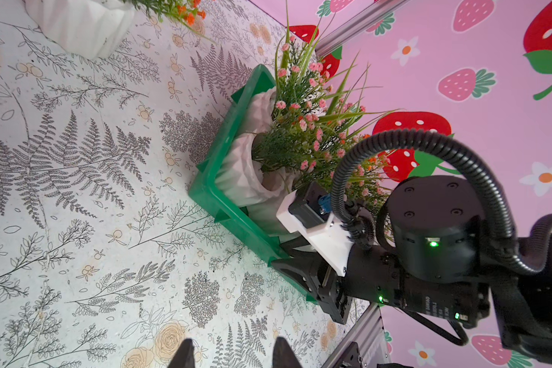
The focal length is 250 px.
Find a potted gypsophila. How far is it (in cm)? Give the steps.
Position in the image: (84, 3)
Edges: (28, 13), (205, 13)
Span in the image = 205 - 28 = 177 px
Physical span ≈ 16.2 cm
Distance from the camera = focal length × physical span / span in the image = 250 × 16.2 / 177 = 22.9 cm
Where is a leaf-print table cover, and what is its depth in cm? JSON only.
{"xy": [59, 262], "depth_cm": 22.2}
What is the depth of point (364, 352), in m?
0.596
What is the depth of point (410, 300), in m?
0.221
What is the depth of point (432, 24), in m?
0.593
